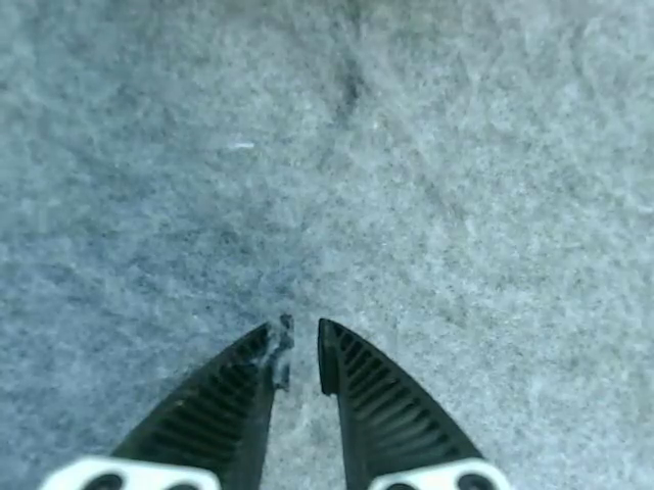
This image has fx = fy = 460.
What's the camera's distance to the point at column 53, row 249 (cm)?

Around 12.1 centimetres

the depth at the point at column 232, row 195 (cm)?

Around 12.9 centimetres

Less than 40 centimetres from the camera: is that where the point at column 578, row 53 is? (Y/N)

Y

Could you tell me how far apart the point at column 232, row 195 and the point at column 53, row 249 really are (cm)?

Around 4.8 centimetres

